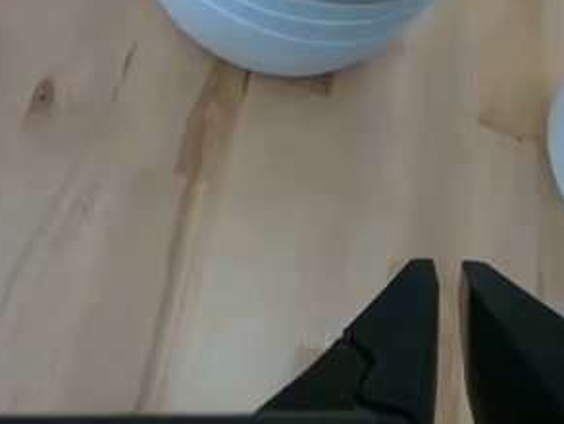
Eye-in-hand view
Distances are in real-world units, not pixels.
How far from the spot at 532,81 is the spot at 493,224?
0.105 m
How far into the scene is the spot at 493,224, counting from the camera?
0.329 m
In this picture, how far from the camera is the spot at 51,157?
0.285 m
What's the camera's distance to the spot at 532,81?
0.368 m
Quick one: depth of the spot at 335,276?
0.299 m
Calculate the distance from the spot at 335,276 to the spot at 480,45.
0.178 m
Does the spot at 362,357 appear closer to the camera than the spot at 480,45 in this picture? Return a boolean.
True
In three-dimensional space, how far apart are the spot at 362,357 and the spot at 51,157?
0.243 m
